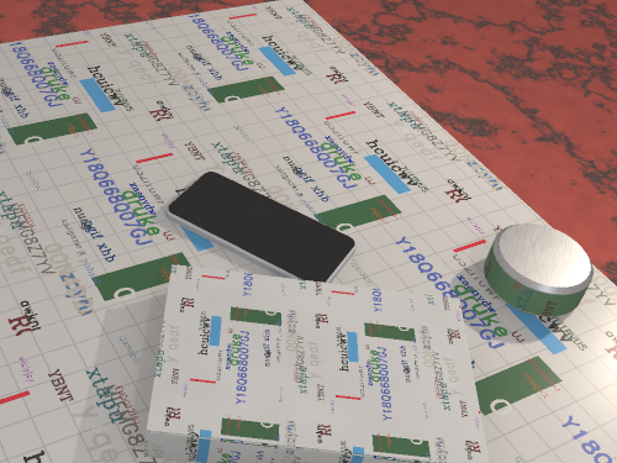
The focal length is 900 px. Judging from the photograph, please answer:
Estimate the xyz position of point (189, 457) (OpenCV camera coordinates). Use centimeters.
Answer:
(-7.9, 15.0, 59.7)

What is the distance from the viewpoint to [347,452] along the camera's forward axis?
1.951 feet

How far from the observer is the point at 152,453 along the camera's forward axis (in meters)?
0.595

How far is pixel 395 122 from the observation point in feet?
3.100

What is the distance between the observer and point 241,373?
0.627m

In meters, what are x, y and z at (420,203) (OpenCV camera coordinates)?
(0.104, -0.027, 0.851)

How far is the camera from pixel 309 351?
2.144 ft

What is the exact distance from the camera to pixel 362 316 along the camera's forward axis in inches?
27.11

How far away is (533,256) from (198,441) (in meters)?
0.337

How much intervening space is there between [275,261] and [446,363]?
0.546 ft

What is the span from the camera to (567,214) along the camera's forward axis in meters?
2.095

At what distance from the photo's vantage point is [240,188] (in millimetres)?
810
